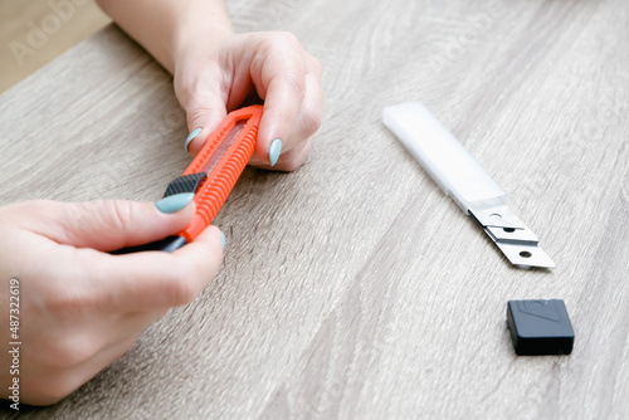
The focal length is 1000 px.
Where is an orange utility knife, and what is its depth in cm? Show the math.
Location: (211, 175)
Endpoints: (161, 249), (258, 106)
Span in the image = √((258 - 161)² + (249 - 106)²) = 173 px
Physical span ≈ 8.3 cm
Depth = focal length × physical span / span in the image = 1000 × 8.3 / 173 = 48.0 cm
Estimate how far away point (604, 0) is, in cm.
68.0
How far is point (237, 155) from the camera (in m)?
0.491
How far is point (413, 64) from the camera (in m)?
0.625
